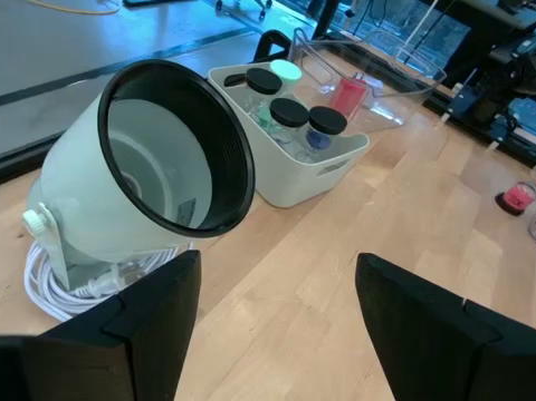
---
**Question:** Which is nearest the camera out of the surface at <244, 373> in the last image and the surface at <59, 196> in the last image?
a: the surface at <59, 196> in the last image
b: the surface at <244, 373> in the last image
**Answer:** a

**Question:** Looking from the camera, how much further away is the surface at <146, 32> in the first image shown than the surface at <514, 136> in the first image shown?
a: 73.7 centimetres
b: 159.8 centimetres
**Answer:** b

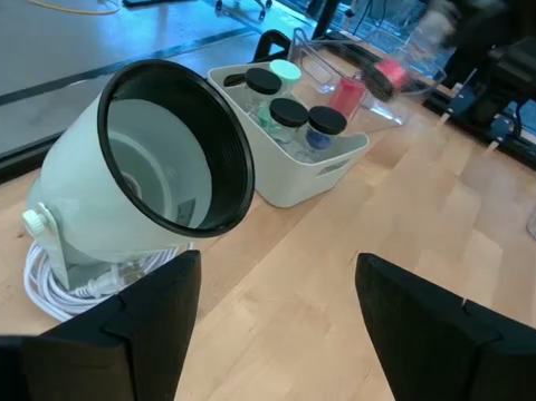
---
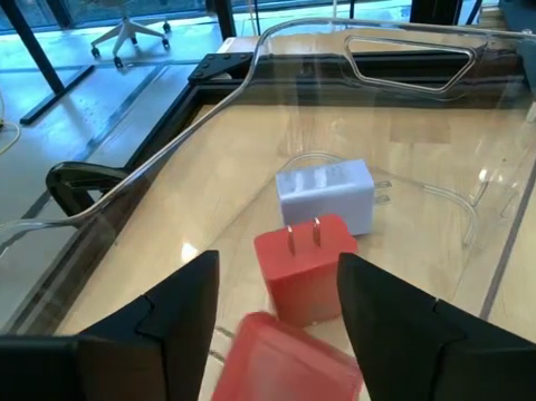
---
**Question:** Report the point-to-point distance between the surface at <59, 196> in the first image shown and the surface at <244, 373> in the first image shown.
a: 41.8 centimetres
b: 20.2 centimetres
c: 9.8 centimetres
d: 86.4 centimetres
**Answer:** b

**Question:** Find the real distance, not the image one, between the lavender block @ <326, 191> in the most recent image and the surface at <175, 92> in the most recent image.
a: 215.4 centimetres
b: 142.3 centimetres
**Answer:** a

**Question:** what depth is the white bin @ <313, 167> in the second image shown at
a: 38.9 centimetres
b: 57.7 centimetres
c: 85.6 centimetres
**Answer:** a

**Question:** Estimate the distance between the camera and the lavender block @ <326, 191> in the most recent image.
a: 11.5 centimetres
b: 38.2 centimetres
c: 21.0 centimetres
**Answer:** c

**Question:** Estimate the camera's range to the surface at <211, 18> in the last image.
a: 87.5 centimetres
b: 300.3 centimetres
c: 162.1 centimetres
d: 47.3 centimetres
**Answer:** b

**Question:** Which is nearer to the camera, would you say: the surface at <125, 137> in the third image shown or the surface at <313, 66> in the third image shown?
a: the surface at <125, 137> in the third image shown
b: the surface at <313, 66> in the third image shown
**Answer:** b

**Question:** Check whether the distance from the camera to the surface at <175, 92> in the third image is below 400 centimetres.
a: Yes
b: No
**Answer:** a

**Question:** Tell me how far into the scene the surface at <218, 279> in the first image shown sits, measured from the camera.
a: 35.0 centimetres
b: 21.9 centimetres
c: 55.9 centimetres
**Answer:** a

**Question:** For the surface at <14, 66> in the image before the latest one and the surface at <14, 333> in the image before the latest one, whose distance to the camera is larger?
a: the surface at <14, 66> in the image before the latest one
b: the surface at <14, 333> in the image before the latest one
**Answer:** a

